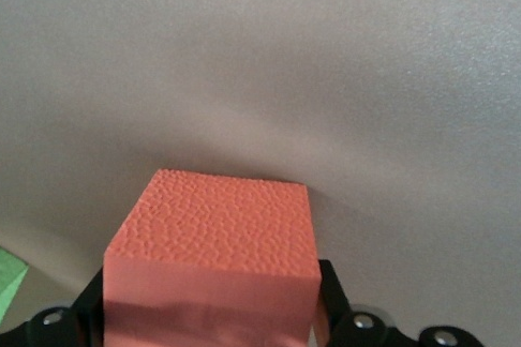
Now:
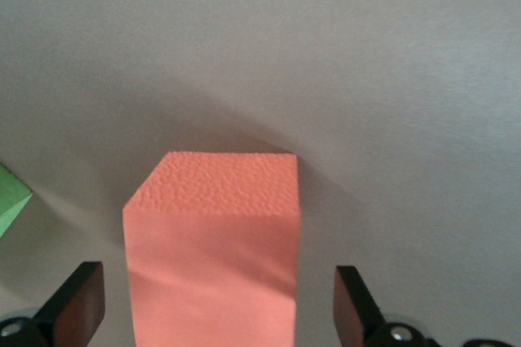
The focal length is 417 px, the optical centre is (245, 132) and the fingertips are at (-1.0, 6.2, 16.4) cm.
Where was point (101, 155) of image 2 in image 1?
[94, 214]
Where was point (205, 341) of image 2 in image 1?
out of view
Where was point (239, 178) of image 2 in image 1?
[244, 215]
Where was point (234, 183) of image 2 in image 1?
[238, 222]
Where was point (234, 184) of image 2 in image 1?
[238, 224]
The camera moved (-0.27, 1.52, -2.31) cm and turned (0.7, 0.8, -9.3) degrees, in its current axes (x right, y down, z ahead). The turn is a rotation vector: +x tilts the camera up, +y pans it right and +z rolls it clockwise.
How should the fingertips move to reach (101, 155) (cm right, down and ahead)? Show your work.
In image 1: (94, 214)
Lens distortion: small
Without the rotation = (94, 214) rotated by (-0.7, -0.8, 9.3) degrees = (75, 194)
Disparity in y = 194 - 155 = 39 px
Pixels from centre = 194 - 132 = 62 px
Depth = (focal length × move down - pixels from centre × move ahead) / disparity = (417 × 1.52 - 62 × (-2.31)) / 39 = (633.84 - (-143.22)) / 39 = 777.06 / 39 = 19.9 cm
Right of the camera = (x - centre x) × depth / focal length = (101 - 245) × 19.9 / 417 = -6.9 cm
Down from the camera = (y - centre y) × depth / focal length = (155 - 132) × 19.9 / 417 = 1.1 cm
From the fingertips = (right, down, depth) - fingertips = (-6.9, 1.1, 19.9) - (-1.0, 6.2, 16.4) = (-5.9, -5.1, 3.5) cm
Between the fingers? no
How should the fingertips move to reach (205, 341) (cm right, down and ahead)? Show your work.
In image 1: out of view, so can't triangulate
Depth ≈ 15.0 cm
Right of the camera = (x - centre x) × depth / focal length = (205 - 245) × 15.0 / 417 = -1.4 cm
Down from the camera = (y - centre y) × depth / focal length = (341 - 132) × 15.0 / 417 = 7.5 cm
From the fingertips = (right, down, depth) - fingertips = (-1.4, 7.5, 15.0) - (-1.0, 6.2, 16.4) = (-0.4, 1.3, -1.4) cm
Between the fingers? maybe
